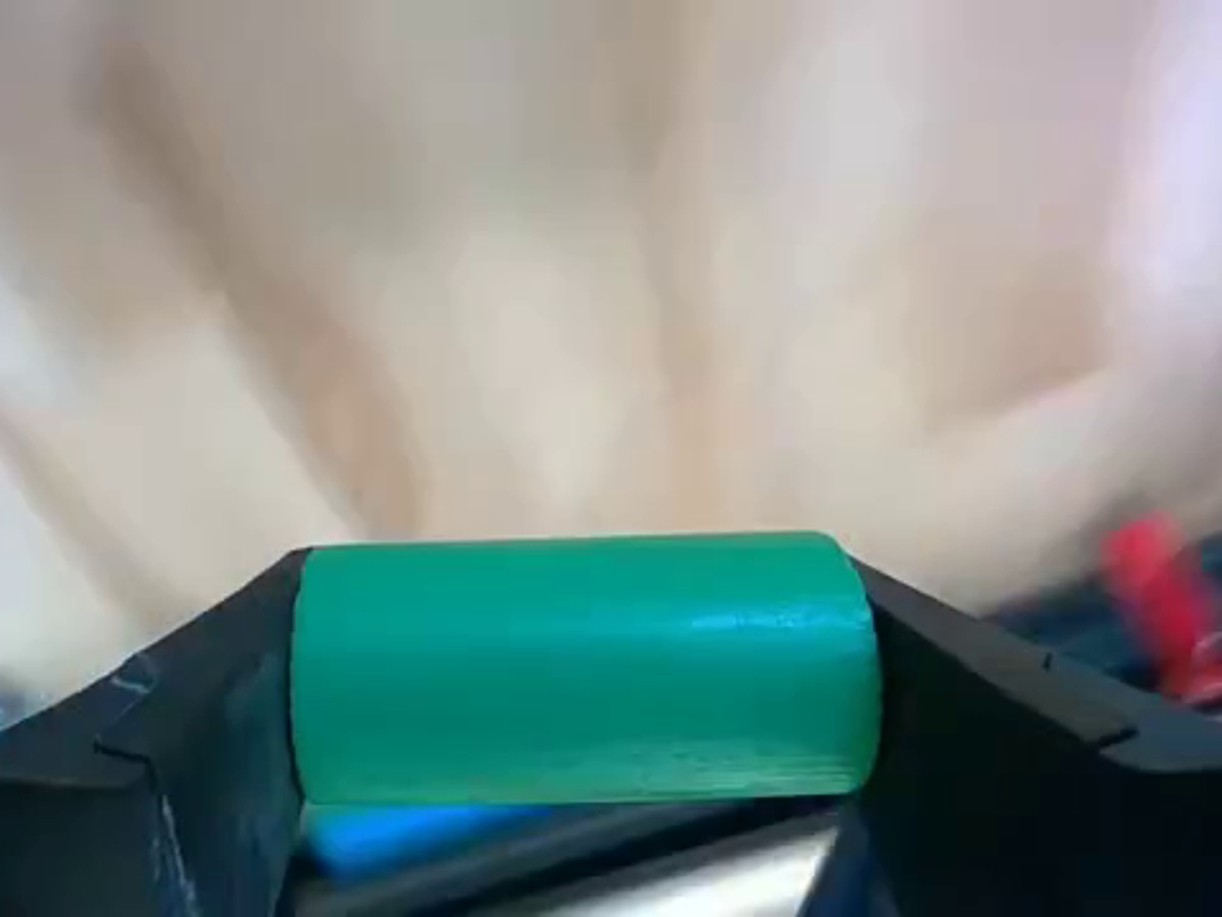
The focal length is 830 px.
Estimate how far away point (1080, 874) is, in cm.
6.3
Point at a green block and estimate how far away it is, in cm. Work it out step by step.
Position in the image: (591, 671)
Endpoints: (581, 541), (588, 800)
Span in pixels = √((588 − 581)² + (800 − 541)²) = 259 px
Actual span ≈ 2.7 cm
Depth = focal length × actual span ÷ span in pixels = 830 × 2.7 ÷ 259 = 8.7 cm
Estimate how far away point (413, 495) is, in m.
0.181
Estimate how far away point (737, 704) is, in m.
0.081
